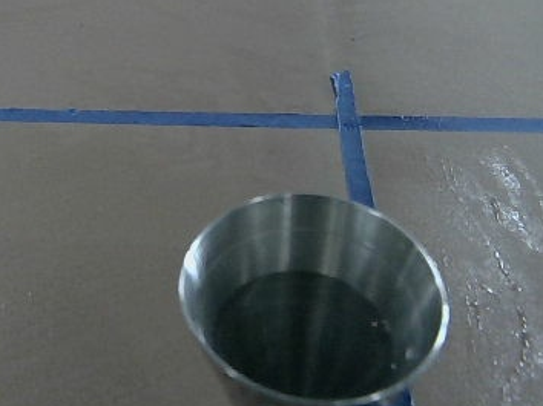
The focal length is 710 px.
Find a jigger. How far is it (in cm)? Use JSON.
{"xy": [316, 305], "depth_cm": 15.2}
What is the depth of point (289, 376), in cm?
15.8
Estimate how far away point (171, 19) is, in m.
0.417
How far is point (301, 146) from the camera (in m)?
0.332
